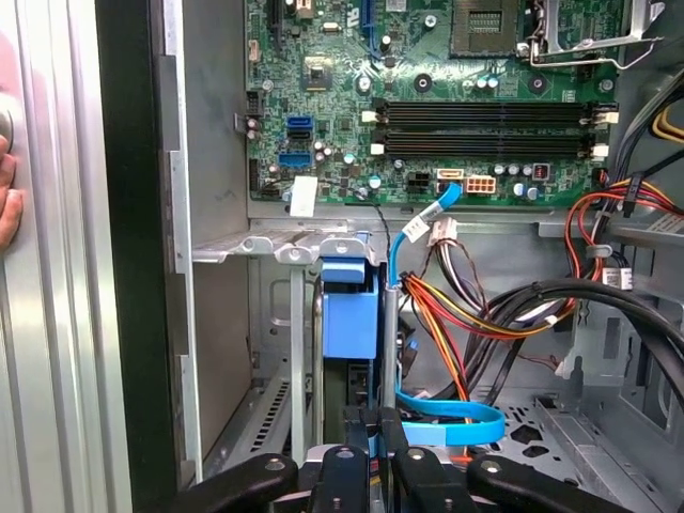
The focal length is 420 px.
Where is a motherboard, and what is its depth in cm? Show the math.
Location: (392, 100)
Edge pixels: (247, 103), (613, 103)
Span in the image = 613 - 247 = 366 px
Real span ~ 23.6 cm
Depth = focal length * real span / span in the image = 420 * 23.6 / 366 = 27.1 cm
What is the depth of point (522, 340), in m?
0.313
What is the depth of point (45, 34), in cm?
30.9
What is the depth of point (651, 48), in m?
0.246
